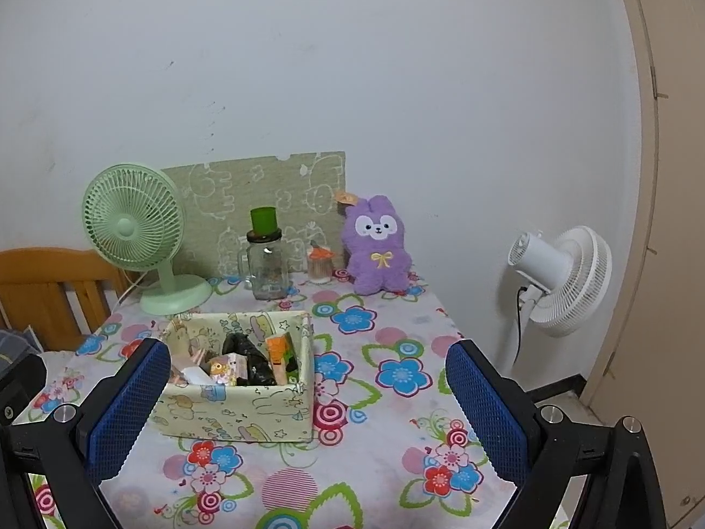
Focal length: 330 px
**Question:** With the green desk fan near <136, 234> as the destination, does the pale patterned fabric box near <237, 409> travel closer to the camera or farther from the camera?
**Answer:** farther

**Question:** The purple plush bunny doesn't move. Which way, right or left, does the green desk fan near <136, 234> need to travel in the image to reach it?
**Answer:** right

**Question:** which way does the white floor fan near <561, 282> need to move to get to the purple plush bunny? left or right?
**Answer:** left

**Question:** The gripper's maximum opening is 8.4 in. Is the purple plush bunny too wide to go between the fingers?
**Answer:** no

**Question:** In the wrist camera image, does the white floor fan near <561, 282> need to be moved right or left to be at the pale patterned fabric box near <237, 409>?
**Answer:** left

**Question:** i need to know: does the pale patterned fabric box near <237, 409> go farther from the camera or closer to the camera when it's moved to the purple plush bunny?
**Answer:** farther

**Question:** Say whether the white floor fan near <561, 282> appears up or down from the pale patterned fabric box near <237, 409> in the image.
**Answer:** up

